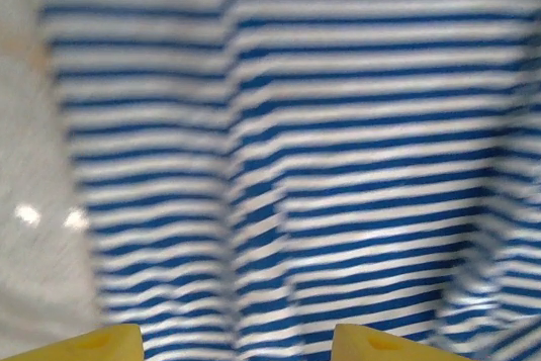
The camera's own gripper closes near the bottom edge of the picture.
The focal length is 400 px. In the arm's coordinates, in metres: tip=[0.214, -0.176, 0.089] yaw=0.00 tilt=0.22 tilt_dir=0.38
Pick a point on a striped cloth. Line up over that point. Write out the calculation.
Striped cloth: pixel (308, 136)
Going straight down, the gripper lands at: (198, 217)
Offset right in the image: about 0.046 m
Offset up in the image: about 0.032 m
Image right, in the arm's axes = (cos(yaw), sin(yaw)) = (cos(0.00), sin(0.00)) = (1.000, 0.000)
Image up, in the arm's axes = (-sin(yaw), cos(yaw)) = (0.000, 1.000)
Move = offset right * image right + offset up * image up = 0.046 * (1.000, 0.000) + 0.032 * (0.000, 1.000) = (0.046, 0.032) m
Target = tip + move = (0.214, -0.176) + (0.046, 0.032) = (0.260, -0.144) m
Length of the move = sqrt(0.046^2 + 0.032^2) = 0.056 m
Lined up to begin with (within 0.02 m)? 0.056 >= 0.02, so no
